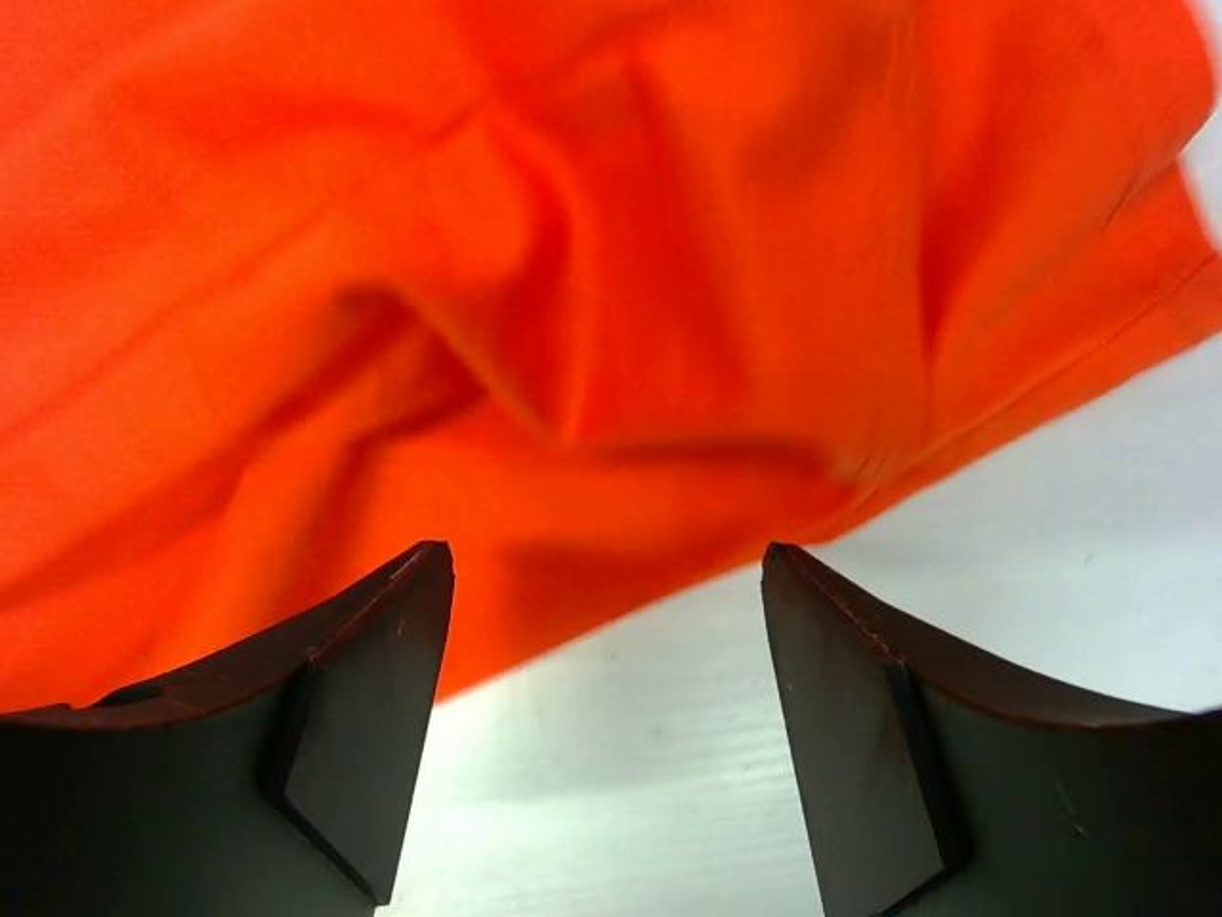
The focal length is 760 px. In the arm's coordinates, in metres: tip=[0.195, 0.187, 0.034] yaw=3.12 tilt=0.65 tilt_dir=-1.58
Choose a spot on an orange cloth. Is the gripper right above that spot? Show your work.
Orange cloth: pixel (600, 295)
Where the gripper would land: (606, 528)
Gap right in the image ≈ -0.001 m
Gap up in the image ≈ 0.051 m
Image right, in the arm's axes = (cos(yaw), sin(yaw)) = (cos(3.12), sin(3.12)) = (-1.000, 0.022)
Image up, in the arm's axes = (-sin(yaw), cos(yaw)) = (-0.022, -1.000)
Move = gap right * image right + gap up * image up = -0.001 * (-1.000, 0.022) + 0.051 * (-0.022, -1.000) = (0.000, -0.051) m
Target = tip + move = (0.195, 0.187) + (0.000, -0.051) = (0.195, 0.136) m
Length of the move = sqrt(0.000^2 + (-0.051)^2) = 0.051 m
Lined up (within 0.02 m)? 0.051 >= 0.02, so no
